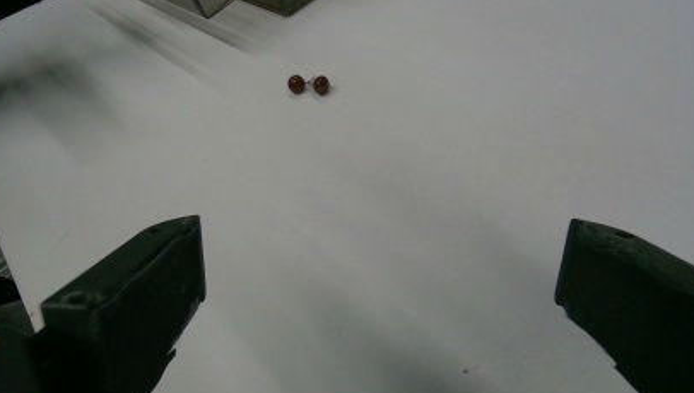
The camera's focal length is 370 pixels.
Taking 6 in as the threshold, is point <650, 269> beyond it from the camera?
no

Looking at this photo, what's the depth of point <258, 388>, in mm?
147

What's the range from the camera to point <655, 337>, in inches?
2.7

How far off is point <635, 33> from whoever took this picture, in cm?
21.8

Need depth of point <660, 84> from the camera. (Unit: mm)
193

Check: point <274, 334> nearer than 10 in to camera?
yes

